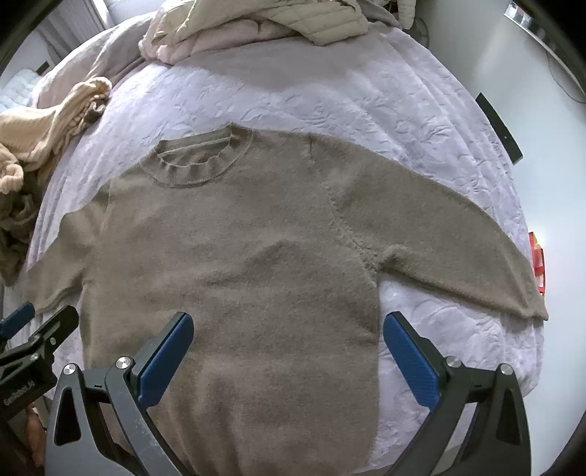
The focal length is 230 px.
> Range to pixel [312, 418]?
Roughly 0.176 meters from the viewpoint.
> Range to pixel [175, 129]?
Roughly 0.285 meters from the viewpoint.
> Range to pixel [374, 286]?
Roughly 0.208 meters from the viewpoint.
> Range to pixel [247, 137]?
Roughly 0.265 meters from the viewpoint.
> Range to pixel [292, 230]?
Roughly 0.234 meters from the viewpoint.
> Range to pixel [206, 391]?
Roughly 0.188 meters from the viewpoint.
